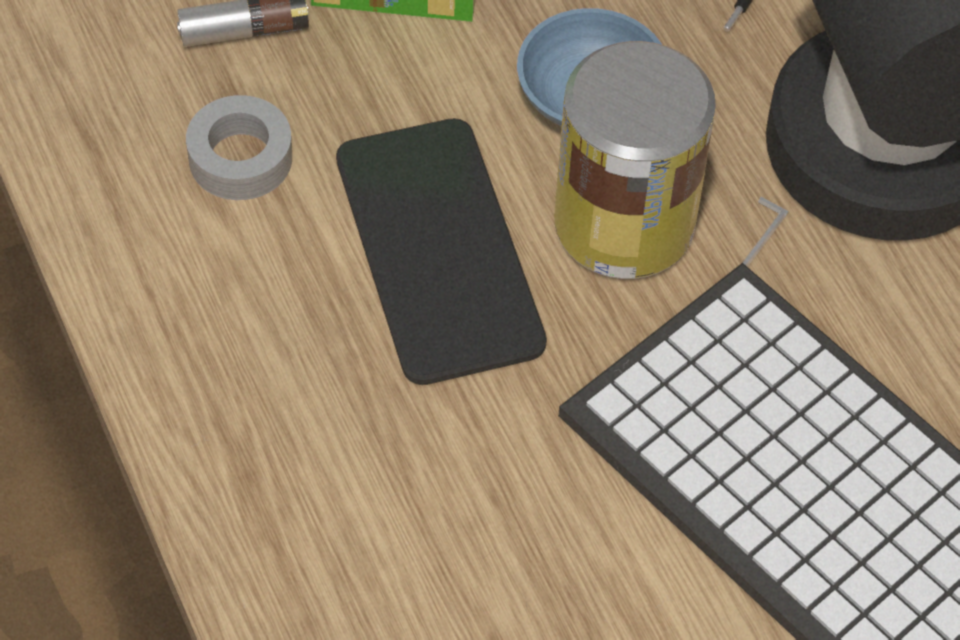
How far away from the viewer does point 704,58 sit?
1.305 metres

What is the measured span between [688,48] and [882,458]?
0.282 meters

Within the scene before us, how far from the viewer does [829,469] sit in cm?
114.5

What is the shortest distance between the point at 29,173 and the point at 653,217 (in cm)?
33.5

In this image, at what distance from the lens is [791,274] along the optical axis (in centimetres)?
122.8

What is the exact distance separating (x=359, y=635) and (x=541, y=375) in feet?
0.555

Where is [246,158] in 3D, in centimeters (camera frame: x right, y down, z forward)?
(-12.5, -8.6, 126.1)

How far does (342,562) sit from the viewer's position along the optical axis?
3.710ft

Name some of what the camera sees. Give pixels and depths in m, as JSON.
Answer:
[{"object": "hex key", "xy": [768, 231], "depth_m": 1.238}]

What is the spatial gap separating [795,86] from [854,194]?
7.4 cm

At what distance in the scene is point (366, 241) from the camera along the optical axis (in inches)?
48.16

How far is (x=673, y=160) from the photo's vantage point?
44.84 inches

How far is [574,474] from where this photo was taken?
45.67 inches

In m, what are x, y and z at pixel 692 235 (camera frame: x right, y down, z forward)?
(0.110, -0.044, 1.226)

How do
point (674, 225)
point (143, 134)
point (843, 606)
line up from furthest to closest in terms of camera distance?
1. point (143, 134)
2. point (674, 225)
3. point (843, 606)

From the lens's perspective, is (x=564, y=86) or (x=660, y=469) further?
(x=564, y=86)

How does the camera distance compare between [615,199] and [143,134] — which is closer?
[615,199]

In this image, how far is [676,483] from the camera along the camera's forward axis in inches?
44.85
